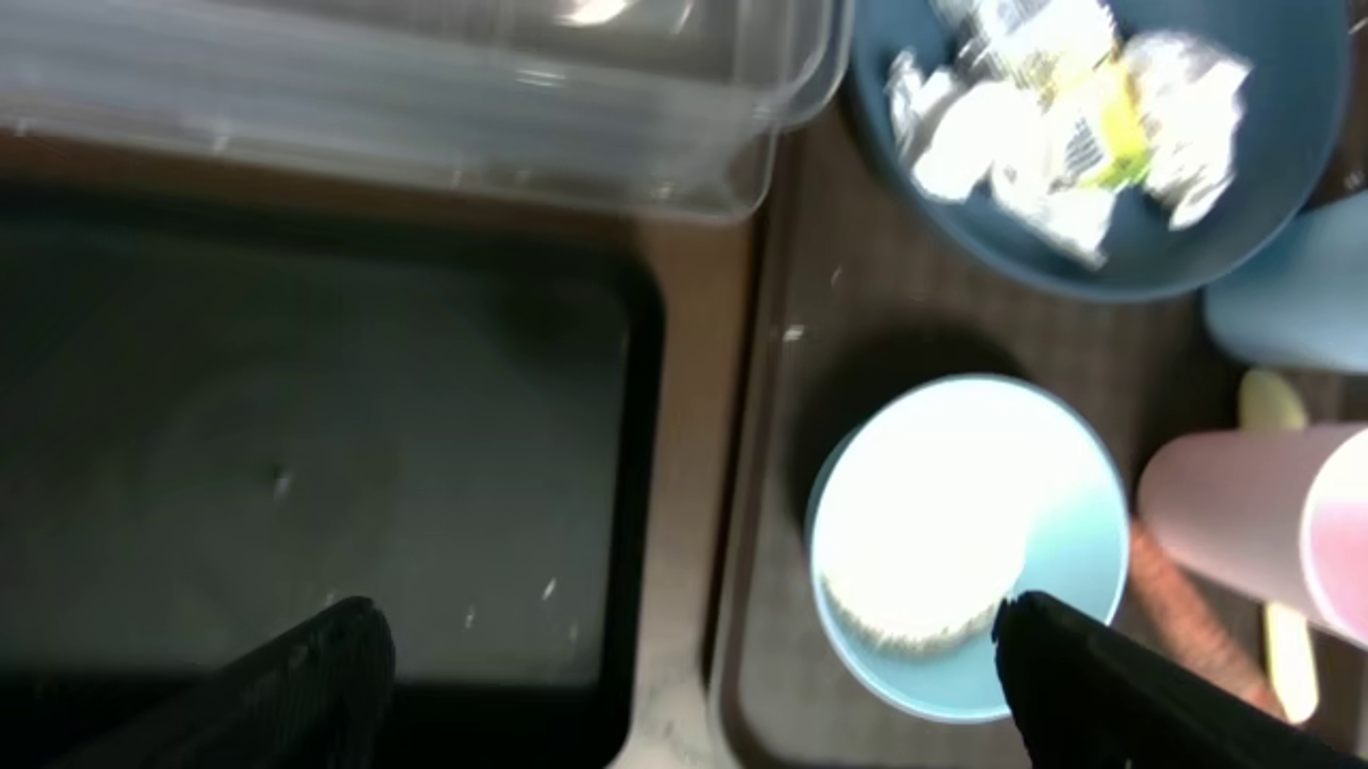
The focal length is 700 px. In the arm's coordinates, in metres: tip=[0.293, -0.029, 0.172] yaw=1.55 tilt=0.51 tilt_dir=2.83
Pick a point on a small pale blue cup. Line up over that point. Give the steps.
Small pale blue cup: at (943, 686)
Spot straight below the gripper: (612, 486)
Offset right in the image ≈ 0.126 m
Offset up in the image ≈ -0.073 m
Image right, in the arm's axes = (cos(yaw), sin(yaw)) = (cos(1.55), sin(1.55)) = (0.021, 1.000)
Image up, in the arm's axes = (-sin(yaw), cos(yaw)) = (-1.000, 0.021)
Move = offset right × image right + offset up × image up = 0.126 × (0.021, 1.000) + (-0.073) × (-1.000, 0.021) = (0.076, 0.124) m
Goal = tip + move = (0.293, -0.029) + (0.076, 0.124) = (0.369, 0.095) m
Length of the move = √(0.076² + 0.124²) = 0.145 m
Lined up before the move (within 0.02 m)? 0.145 ≥ 0.02, so no
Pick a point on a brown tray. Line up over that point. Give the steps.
Brown tray: at (885, 317)
Spot straight below the gripper: (612, 486)
Offset right in the image ≈ 0.112 m
Offset up in the image ≈ 0.070 m
Image right, in the arm's axes = (cos(yaw), sin(yaw)) = (cos(1.55), sin(1.55)) = (0.021, 1.000)
Image up, in the arm's axes = (-sin(yaw), cos(yaw)) = (-1.000, 0.021)
Move = offset right × image right + offset up × image up = 0.112 × (0.021, 1.000) + 0.070 × (-1.000, 0.021) = (-0.068, 0.113) m
Goal = tip + move = (0.293, -0.029) + (-0.068, 0.113) = (0.225, 0.084) m
Length of the move = √((-0.068)² + 0.113²) = 0.132 m
Lined up before the move (within 0.02 m)? 0.132 ≥ 0.02, so no
